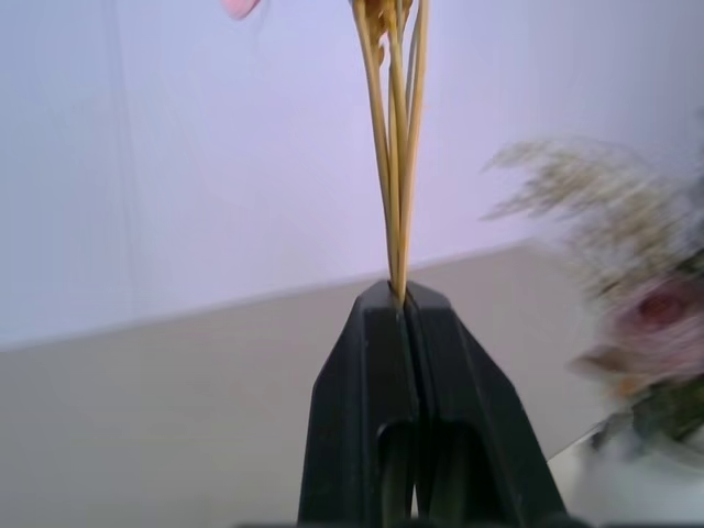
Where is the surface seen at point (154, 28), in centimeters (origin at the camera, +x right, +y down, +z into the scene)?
(-19.7, -24.0, 42.8)

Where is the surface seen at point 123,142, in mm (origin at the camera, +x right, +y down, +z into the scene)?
(-240, -132, 453)

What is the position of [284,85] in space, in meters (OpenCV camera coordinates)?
(-0.082, -0.222, 0.525)

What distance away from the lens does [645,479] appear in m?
0.228

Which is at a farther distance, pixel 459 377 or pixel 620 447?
pixel 620 447

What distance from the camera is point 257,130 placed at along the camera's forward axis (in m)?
0.528

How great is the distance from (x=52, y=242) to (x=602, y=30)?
949 mm

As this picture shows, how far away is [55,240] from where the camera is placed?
0.450m

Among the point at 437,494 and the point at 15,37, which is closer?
the point at 437,494

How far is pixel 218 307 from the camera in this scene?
580 mm

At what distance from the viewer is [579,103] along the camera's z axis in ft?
2.736

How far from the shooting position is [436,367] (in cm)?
6.8

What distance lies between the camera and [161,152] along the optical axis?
0.477 m

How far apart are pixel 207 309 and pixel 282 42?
0.345m

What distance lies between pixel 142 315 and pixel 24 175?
19.7 centimetres

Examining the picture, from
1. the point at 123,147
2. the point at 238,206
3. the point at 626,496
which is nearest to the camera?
the point at 626,496

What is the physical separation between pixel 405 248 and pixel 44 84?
0.462 metres

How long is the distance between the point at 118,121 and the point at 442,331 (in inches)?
18.81

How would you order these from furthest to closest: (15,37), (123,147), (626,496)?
(123,147)
(15,37)
(626,496)

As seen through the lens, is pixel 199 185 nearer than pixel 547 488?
No

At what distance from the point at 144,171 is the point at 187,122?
0.235 ft

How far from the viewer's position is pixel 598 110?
0.872 metres

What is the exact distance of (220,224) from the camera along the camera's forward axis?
0.545m
